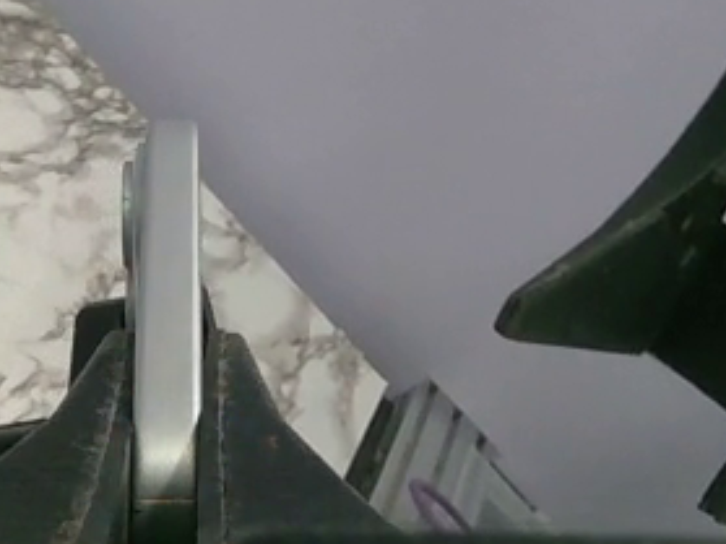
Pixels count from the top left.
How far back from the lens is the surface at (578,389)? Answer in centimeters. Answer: 82.3 cm.
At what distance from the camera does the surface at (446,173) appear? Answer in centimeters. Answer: 77.3 cm.
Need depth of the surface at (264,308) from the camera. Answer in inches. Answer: 29.6 in.
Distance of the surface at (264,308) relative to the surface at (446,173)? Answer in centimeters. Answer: 16.9 cm.
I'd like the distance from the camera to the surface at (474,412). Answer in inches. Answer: 33.5 in.
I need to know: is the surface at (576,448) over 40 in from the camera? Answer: No.
